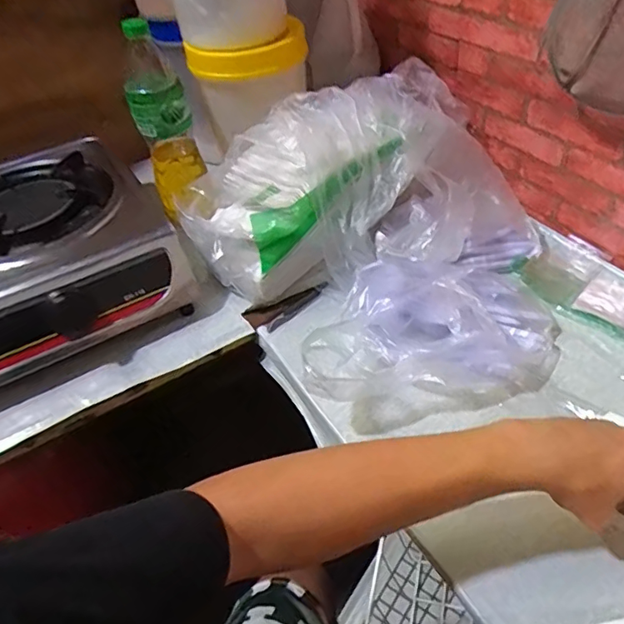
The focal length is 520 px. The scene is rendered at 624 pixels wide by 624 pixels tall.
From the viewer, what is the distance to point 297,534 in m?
0.339

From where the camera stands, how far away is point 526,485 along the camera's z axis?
1.202ft

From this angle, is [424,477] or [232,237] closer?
[424,477]

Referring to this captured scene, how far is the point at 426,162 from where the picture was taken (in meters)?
0.657

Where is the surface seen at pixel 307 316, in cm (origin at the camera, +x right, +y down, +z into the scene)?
(-0.6, 0.7, 67.4)

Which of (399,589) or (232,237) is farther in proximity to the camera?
(399,589)

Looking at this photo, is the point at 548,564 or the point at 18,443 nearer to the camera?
the point at 548,564

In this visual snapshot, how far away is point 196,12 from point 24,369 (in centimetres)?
46.5

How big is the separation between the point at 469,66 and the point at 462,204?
0.260 meters

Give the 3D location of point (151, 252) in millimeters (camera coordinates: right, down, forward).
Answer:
(-191, -70, 638)

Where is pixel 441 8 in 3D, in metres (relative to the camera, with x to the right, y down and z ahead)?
(0.186, -0.434, 0.765)

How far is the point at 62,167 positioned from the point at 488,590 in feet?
2.416

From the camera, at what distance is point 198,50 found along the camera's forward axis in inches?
27.28

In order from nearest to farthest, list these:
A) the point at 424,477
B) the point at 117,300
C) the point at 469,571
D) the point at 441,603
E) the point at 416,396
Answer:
the point at 424,477
the point at 469,571
the point at 416,396
the point at 117,300
the point at 441,603

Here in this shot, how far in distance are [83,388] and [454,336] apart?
427 millimetres

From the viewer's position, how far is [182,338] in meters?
0.648

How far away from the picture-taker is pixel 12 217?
66.1cm

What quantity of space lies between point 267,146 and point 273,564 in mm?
502

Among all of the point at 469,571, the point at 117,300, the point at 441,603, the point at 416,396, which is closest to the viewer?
the point at 469,571

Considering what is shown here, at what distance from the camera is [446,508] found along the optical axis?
369 mm

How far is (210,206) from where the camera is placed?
699mm

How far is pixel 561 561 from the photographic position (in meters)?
0.423

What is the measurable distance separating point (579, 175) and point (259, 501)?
1.891 ft
